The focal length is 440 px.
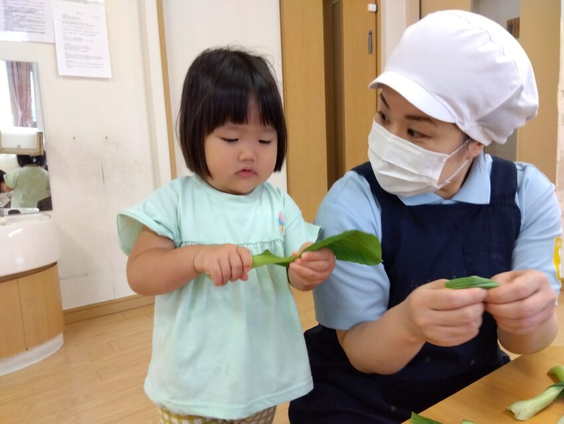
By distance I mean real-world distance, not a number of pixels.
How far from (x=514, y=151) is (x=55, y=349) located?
9.57ft

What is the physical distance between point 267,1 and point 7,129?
1.74 metres

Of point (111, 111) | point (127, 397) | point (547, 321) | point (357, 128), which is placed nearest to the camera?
point (547, 321)

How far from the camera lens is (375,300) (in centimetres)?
78

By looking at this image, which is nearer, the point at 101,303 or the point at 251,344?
the point at 251,344

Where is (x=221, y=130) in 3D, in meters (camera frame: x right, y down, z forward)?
(-0.11, -0.15, 0.80)

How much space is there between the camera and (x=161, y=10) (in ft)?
8.00

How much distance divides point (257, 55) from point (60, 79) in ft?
5.81

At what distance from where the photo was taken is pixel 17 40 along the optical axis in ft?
7.04

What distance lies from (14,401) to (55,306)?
1.57 ft

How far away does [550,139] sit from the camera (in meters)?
2.72

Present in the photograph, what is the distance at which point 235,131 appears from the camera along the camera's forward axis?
81 centimetres

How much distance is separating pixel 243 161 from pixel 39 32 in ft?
6.42

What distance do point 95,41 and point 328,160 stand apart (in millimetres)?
1945

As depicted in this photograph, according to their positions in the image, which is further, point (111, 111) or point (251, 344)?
point (111, 111)

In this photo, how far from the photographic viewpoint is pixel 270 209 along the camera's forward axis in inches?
35.1

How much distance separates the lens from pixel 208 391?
79 centimetres

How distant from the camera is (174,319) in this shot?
82 cm

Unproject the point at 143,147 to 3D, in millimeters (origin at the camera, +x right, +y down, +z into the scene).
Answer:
(-802, -371, 2553)

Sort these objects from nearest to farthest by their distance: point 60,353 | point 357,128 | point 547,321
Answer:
1. point 547,321
2. point 60,353
3. point 357,128

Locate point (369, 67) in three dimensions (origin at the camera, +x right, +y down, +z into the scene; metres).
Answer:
(0.70, -1.15, 3.52)

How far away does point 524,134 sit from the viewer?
9.28 ft

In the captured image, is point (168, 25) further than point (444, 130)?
Yes
